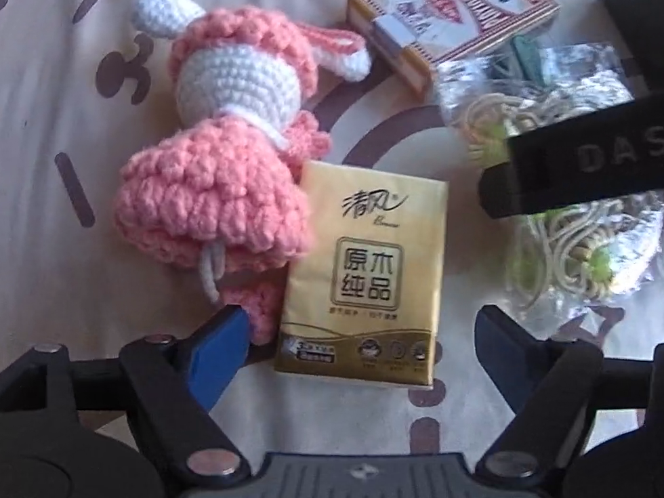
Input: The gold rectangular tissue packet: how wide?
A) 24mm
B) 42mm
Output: B
